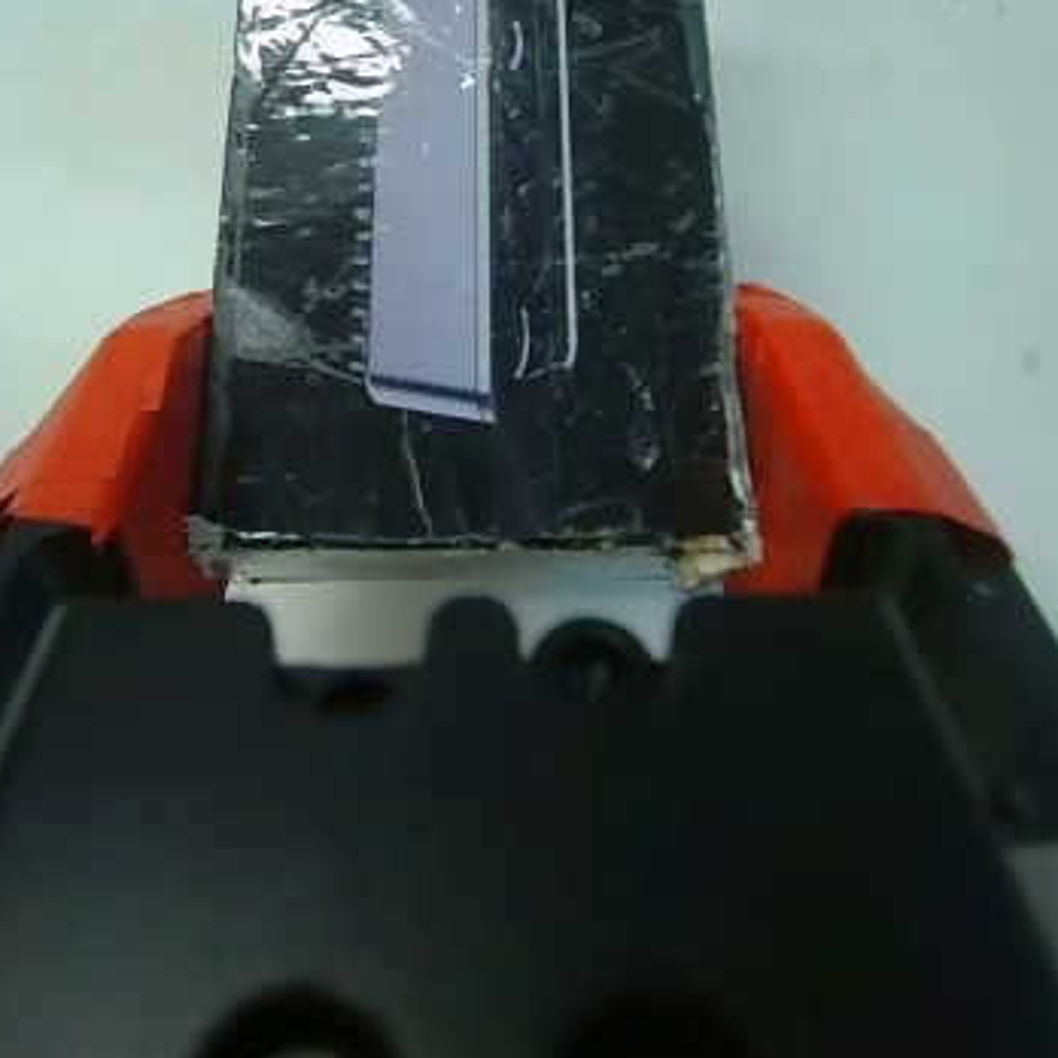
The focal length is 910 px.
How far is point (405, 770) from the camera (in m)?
0.050
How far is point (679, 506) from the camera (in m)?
0.099
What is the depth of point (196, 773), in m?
0.050
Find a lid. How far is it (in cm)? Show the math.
Pixel: (469, 153)
Endpoints: (229, 131), (715, 138)
Span in pixels = sqrt((715 - 229)^2 + (138 - 131)^2) = 486 px
Real span: about 5.9 cm
Distance = focal length * real span / span in pixels = 910 * 5.9 / 486 = 11.0 cm
